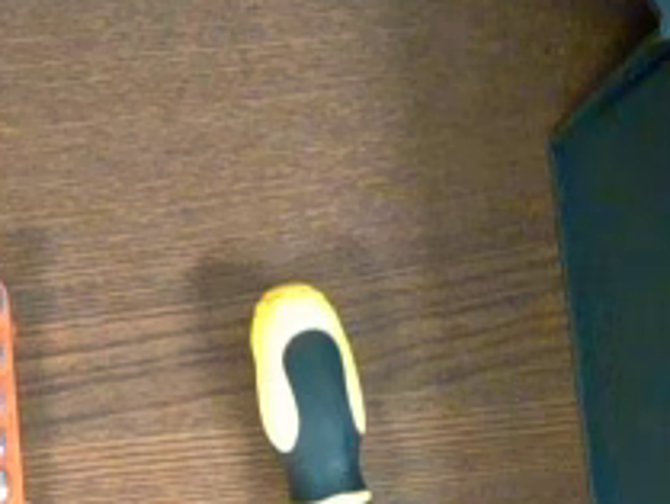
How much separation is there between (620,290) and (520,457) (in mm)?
61

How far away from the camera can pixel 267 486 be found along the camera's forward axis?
1.041 feet

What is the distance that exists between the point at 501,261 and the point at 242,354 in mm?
89

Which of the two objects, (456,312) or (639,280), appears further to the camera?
(456,312)

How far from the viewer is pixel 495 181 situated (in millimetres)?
350

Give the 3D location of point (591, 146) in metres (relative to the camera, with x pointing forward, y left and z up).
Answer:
(0.328, -0.076, 0.031)

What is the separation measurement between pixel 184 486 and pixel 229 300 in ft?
0.196

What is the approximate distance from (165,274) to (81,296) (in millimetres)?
27

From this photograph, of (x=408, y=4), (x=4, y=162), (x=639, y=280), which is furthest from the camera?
(x=408, y=4)

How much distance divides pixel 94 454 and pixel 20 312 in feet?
0.164

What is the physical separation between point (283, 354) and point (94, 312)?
6.6 cm

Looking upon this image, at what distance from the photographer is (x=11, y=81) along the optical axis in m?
0.333

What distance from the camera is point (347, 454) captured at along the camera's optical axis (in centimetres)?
29.8

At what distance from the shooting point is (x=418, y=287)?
33.8cm

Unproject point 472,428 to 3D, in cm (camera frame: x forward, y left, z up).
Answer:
(33.1, -4.3, -5.6)

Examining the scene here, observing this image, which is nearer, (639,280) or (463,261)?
(639,280)

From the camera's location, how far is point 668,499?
289 millimetres

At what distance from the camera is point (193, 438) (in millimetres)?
317

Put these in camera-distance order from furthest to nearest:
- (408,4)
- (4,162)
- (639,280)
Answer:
(408,4) > (4,162) > (639,280)

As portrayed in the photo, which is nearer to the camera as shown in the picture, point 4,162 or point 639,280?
point 639,280

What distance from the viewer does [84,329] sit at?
1.047 feet

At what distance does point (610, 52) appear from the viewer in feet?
1.197

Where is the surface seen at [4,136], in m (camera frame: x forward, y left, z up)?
(0.328, 0.106, 0.037)
